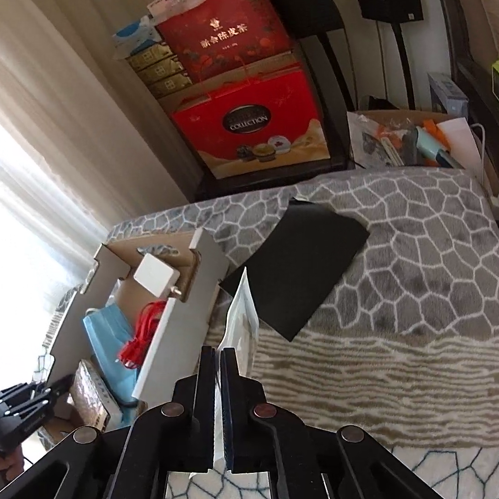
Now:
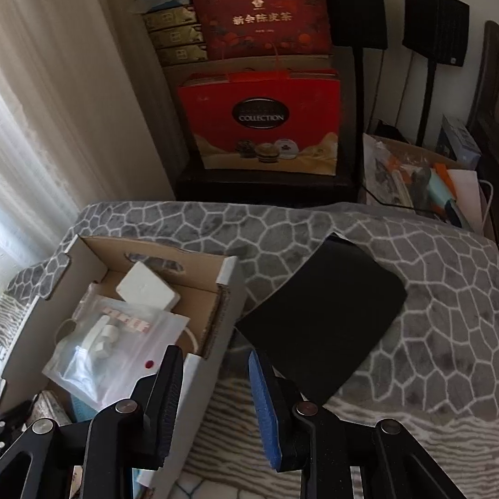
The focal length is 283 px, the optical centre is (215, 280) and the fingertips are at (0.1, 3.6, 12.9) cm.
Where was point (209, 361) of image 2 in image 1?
[188, 304]
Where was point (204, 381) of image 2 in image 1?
[189, 324]
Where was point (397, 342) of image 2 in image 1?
[361, 275]
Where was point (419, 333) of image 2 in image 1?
[384, 264]
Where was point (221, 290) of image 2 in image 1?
[195, 254]
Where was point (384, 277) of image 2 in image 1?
[342, 223]
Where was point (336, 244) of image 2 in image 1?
[298, 206]
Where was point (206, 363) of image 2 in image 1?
[185, 305]
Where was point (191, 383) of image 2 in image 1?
[169, 320]
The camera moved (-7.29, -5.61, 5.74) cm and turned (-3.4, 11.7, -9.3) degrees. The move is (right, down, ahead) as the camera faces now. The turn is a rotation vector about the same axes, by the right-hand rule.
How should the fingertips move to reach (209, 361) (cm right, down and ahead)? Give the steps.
Match in image 1: (188, 304)
Lens distortion: small
With the camera's turn undone = (188, 304) rotated by (3.4, -11.7, 9.3) degrees = (126, 278)
Shift in x = 126 − 209 = -83 px
Pixels from centre = 126 − 215 = -89 px
Depth = (focal length × move right − pixels from centre × move ahead) / shift = (283 × (-7.29) − (-89) × 5.74) / (-83) = (-2063.07 − (-510.86)) / (-83) = -1552.21 / (-83) = 18.7 cm
Right of the camera = (x − centre x) × depth / focal length = (209 − 215) × 18.7 / 283 = -0.4 cm
Down from the camera = (y − centre y) × depth / focal length = (361 − 280) × 18.7 / 283 = 5.4 cm
Offset = (right, down, depth) − fingertips = (-0.4, 5.4, 18.7) − (0.1, 3.6, 12.9) = (-0.5, 1.8, 5.8) cm
Is that point where the fingertips would close? no
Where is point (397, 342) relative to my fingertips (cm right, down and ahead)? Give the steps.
Match in image 1: (361, 275)
Lens distortion: too large to triangulate
Estimated depth ≈ 20.5 cm
Right of the camera ≈ 15.8 cm
Down from the camera ≈ 5.4 cm
Offset = (right, down, depth) − fingertips = (15.8, 5.4, 20.5) − (0.1, 3.6, 12.9) = (15.7, 1.8, 7.6) cm
Is that point where the fingertips would close? no
